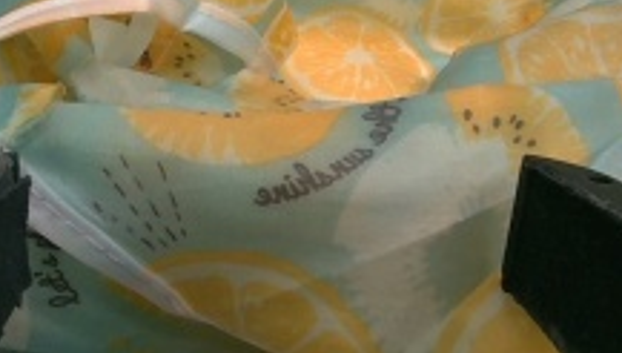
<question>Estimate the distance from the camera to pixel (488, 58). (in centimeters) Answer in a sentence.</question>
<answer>The estimated depth of pixel (488, 58) from the camera is 14.3 cm.</answer>
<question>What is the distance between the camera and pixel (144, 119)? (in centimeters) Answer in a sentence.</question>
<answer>Along the camera's viewing axis, pixel (144, 119) is 10.3 cm out.</answer>
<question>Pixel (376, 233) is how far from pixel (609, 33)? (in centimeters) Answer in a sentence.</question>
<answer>Pixel (609, 33) and pixel (376, 233) sit about 8.8 cm from each other.</answer>
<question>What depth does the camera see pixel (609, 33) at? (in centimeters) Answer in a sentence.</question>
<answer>The photo places pixel (609, 33) at a depth of 15.5 cm.</answer>
